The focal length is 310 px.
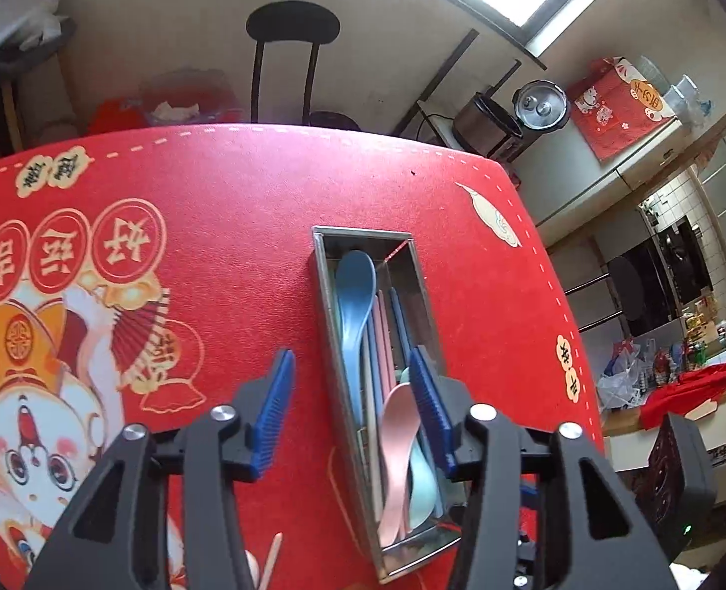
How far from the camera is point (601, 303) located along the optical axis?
2343 millimetres

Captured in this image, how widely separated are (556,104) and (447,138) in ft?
1.849

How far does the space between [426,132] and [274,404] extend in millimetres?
1364

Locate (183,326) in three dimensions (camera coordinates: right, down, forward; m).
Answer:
(-0.134, 0.025, 0.202)

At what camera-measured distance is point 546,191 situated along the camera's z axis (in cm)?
146.3

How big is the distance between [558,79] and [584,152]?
1.433ft

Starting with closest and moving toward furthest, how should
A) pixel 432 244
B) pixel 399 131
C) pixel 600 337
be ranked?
pixel 432 244 < pixel 399 131 < pixel 600 337

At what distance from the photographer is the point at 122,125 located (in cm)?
59.0

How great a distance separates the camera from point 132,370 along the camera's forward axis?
0.563 ft

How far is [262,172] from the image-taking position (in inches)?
11.09

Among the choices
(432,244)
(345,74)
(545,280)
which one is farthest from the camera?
(345,74)

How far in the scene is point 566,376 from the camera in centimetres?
39.2

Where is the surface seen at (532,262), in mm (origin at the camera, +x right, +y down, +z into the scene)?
(280, -50, 449)

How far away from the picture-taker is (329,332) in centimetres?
21.2

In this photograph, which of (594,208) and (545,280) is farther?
(594,208)

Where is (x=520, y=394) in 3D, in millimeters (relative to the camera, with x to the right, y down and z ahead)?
(195, 124, 332)

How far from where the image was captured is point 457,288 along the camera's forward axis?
0.343 meters

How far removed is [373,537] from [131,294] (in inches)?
9.97

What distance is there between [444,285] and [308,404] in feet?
0.643

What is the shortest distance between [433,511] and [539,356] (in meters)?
0.260

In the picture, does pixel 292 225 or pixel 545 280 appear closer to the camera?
pixel 292 225

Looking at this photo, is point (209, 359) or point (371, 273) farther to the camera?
point (371, 273)

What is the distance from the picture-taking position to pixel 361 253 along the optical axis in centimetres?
26.3
